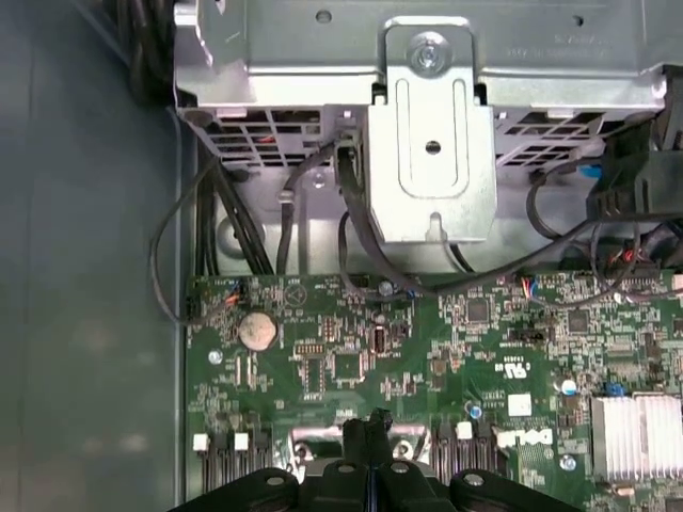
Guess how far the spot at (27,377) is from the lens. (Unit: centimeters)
11.4 centimeters.
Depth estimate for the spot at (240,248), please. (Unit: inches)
9.9 inches.
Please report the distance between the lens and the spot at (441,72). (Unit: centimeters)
16.2 centimeters.
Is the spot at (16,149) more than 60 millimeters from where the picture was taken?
Yes.
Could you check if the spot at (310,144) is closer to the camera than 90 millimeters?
No.
